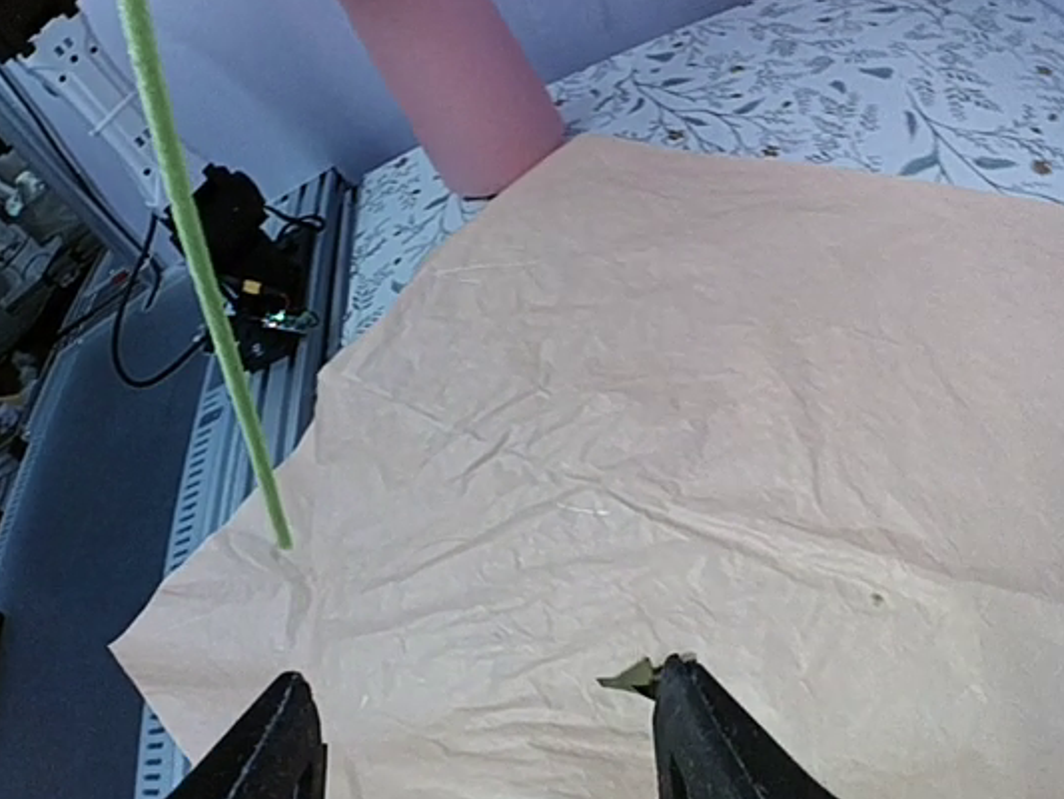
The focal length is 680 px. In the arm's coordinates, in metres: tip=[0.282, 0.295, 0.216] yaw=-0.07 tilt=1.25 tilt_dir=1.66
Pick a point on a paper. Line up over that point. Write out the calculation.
Paper: at (767, 418)
Spot straight below the gripper: (709, 797)
Offset right in the picture ≈ 0.064 m
Offset up in the picture ≈ 0.176 m
Picture right, in the arm's axes = (cos(yaw), sin(yaw)) = (cos(-0.07), sin(-0.07)) = (0.998, -0.070)
Picture up, in the arm's axes = (-sin(yaw), cos(yaw)) = (0.070, 0.998)
Move = offset right × picture right + offset up × picture up = 0.064 × (0.998, -0.070) + 0.176 × (0.070, 0.998) = (0.076, 0.171) m
New position = tip + move = (0.282, 0.295) + (0.076, 0.171) = (0.358, 0.466) m
Length of the move = √(0.076² + 0.171²) = 0.187 m
Already lined up (within 0.02 m)? 0.187 ≥ 0.02, so no
